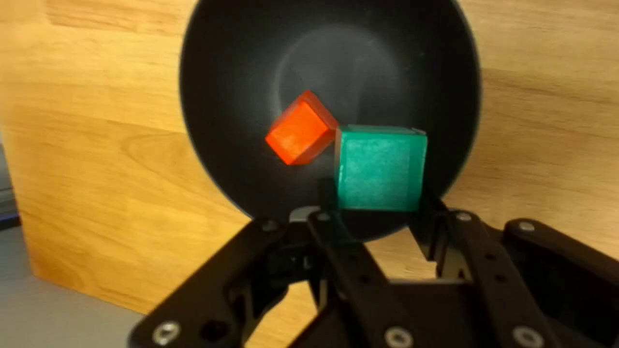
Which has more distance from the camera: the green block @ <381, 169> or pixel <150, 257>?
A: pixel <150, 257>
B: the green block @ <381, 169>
A: pixel <150, 257>
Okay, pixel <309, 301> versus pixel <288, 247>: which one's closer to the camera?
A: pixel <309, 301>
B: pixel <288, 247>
B: pixel <288, 247>
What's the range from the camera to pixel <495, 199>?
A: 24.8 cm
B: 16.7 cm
A: 24.8 cm
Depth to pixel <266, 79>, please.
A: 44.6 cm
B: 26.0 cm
B: 26.0 cm
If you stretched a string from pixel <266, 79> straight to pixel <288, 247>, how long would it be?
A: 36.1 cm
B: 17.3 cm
B: 17.3 cm
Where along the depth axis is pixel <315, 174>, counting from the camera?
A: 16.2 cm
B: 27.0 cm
B: 27.0 cm
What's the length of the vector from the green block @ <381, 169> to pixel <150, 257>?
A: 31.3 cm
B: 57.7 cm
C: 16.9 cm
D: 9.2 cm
A: 31.3 cm
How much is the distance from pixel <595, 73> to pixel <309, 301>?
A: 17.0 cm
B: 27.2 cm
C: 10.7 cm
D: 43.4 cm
B: 27.2 cm
